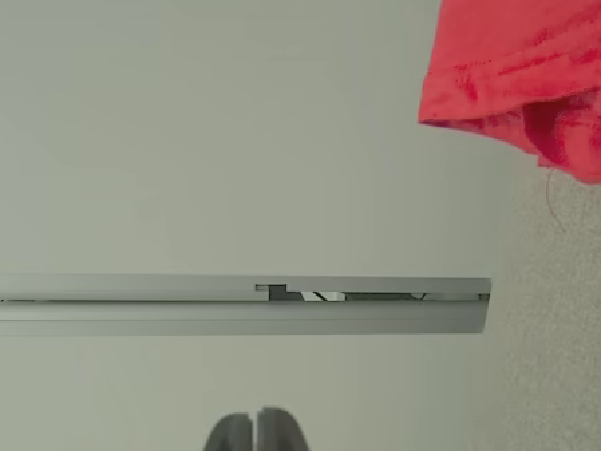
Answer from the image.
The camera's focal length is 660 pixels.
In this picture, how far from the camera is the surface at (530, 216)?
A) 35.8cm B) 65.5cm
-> A)
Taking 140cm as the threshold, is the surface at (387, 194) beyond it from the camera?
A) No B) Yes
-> A)
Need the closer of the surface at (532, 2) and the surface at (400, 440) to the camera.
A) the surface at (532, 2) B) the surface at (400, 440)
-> A)
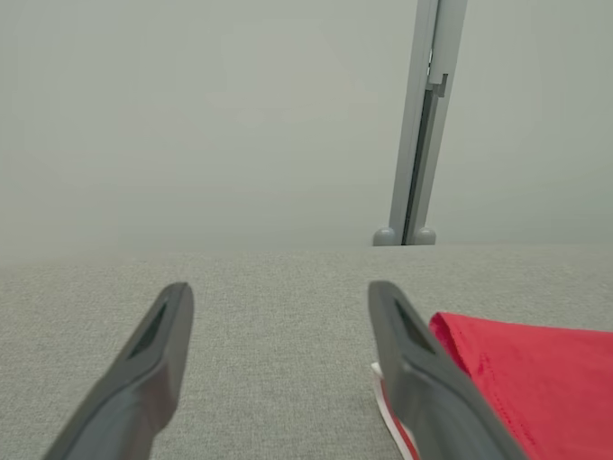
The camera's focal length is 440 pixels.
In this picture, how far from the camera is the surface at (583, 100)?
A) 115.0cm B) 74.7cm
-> B)
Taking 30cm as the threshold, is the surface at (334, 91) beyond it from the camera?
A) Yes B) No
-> A)
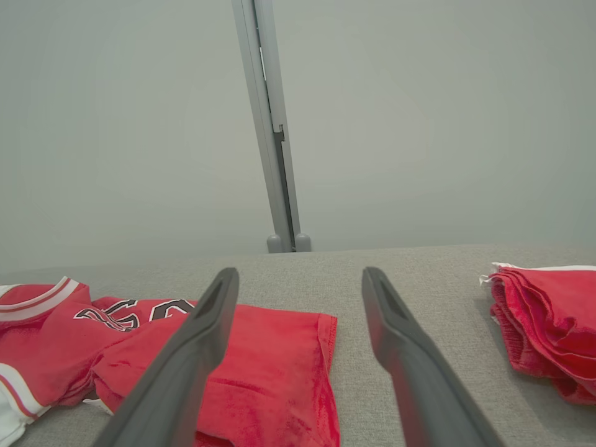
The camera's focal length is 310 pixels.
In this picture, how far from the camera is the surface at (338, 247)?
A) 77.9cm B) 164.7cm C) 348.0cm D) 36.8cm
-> A)
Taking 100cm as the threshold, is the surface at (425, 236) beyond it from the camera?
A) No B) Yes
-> A)
